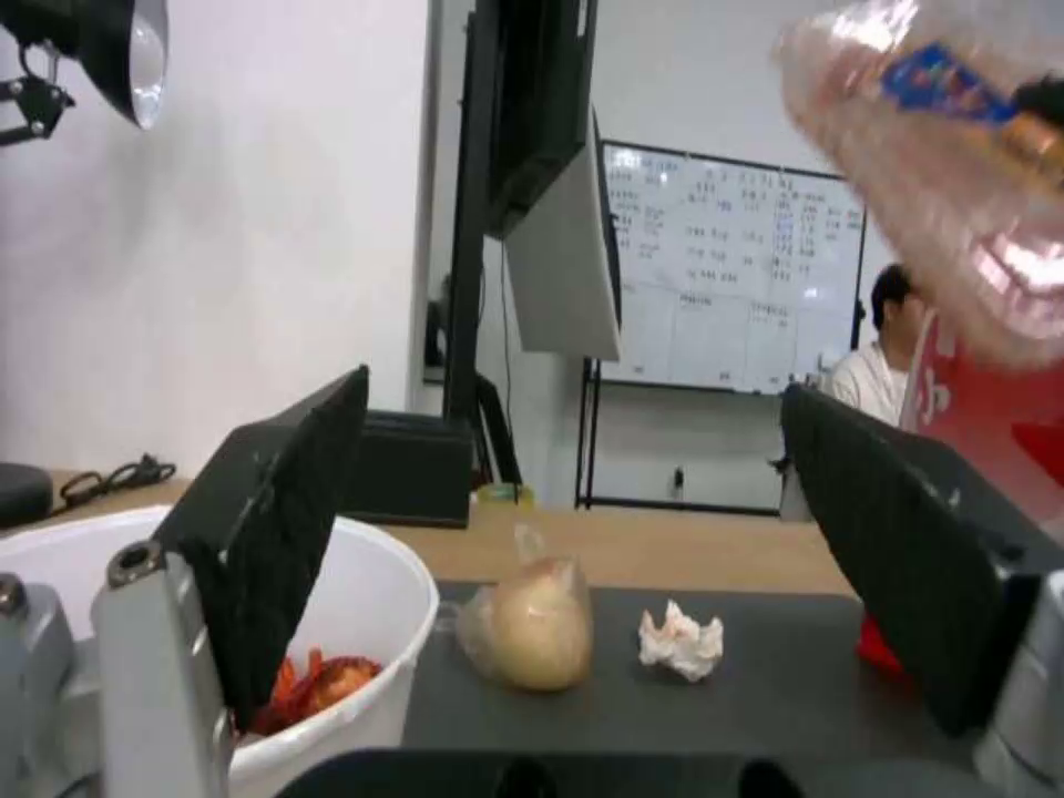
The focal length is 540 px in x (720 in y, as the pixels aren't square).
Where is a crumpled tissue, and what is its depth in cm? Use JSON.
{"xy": [682, 640], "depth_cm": 43.2}
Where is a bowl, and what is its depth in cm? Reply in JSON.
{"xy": [367, 599], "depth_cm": 34.3}
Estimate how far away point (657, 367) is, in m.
3.04
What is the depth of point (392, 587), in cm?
33.2
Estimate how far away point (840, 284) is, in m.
3.20
